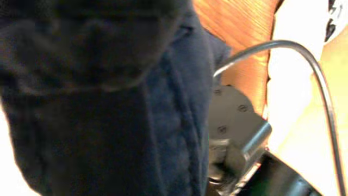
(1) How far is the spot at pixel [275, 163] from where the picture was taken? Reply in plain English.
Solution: Its depth is about 18.4 centimeters.
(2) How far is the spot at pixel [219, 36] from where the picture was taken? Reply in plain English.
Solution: Its depth is about 36.4 centimeters.
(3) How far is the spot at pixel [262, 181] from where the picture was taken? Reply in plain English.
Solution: Its depth is about 17.7 centimeters.
